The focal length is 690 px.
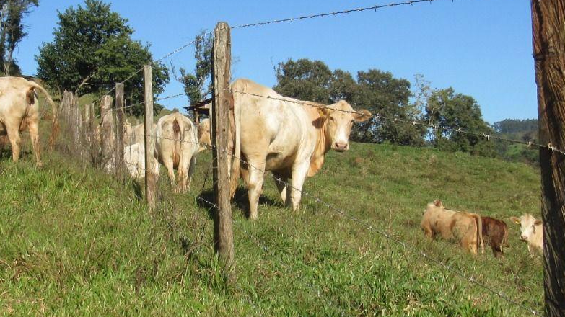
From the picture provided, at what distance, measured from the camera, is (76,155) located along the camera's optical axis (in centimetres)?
1089

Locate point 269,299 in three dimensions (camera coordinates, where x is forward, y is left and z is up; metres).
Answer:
(4.84, 0.10, -0.97)

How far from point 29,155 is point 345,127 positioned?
6635 mm

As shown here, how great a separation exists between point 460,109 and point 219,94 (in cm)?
3878

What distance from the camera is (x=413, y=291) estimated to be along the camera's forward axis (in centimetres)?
524

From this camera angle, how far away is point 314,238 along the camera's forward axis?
6950 mm

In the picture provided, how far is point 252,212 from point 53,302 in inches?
164

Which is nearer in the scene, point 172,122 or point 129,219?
point 129,219

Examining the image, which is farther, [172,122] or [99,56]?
[99,56]

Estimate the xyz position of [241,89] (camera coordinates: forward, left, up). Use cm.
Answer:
(947, 58, 96)

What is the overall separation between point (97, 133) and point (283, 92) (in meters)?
14.0

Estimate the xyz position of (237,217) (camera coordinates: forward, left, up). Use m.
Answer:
(7.88, 0.53, -0.67)

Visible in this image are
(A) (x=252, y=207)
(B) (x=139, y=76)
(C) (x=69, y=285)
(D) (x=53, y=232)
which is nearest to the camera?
(C) (x=69, y=285)

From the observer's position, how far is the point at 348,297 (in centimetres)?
509

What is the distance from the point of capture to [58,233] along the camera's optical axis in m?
5.85

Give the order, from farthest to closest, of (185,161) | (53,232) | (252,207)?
(185,161)
(252,207)
(53,232)

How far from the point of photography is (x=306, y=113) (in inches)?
416

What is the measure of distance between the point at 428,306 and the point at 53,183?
5.11 metres

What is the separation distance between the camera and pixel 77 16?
44.7m

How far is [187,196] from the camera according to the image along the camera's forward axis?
27.1 ft

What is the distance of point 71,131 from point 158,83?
27.1 metres

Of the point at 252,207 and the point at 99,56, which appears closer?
the point at 252,207

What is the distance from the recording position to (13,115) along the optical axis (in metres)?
12.5
